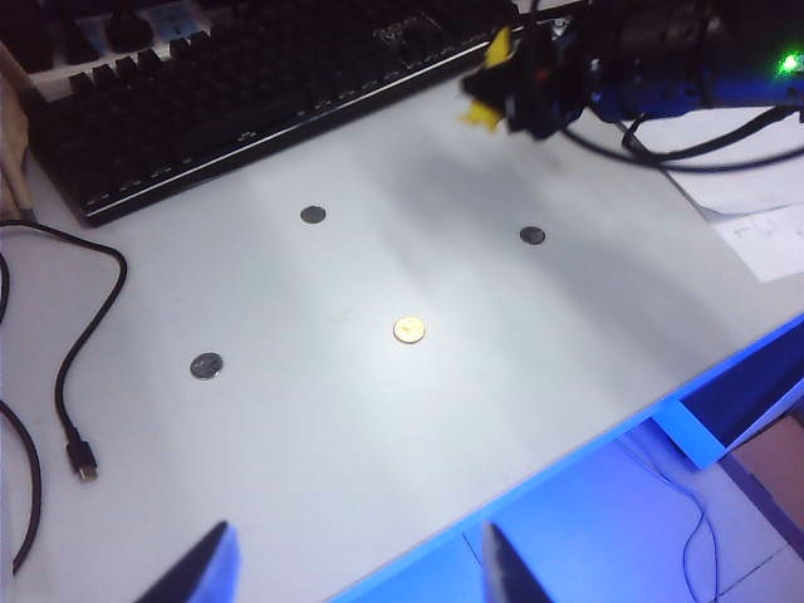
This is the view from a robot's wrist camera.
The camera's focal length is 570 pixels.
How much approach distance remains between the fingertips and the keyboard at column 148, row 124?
37.4 centimeters
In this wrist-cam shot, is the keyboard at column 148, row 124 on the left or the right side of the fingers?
Left
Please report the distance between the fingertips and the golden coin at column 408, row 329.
27.1 centimeters
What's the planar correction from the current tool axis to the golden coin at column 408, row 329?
0.4 centimeters right and 11.3 centimeters down
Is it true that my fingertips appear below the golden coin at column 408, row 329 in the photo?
Yes
